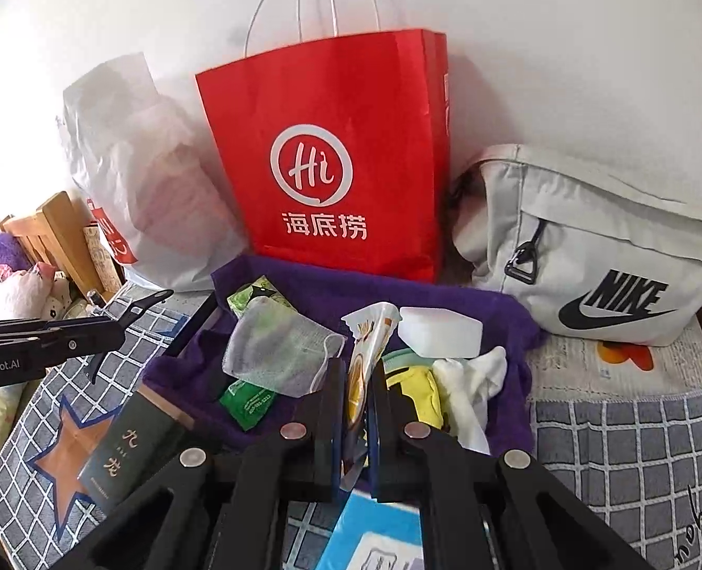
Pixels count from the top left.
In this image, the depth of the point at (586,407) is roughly 0.223 meters.
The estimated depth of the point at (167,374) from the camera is 0.285 meters.
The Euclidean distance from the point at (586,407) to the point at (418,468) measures 0.264 meters.
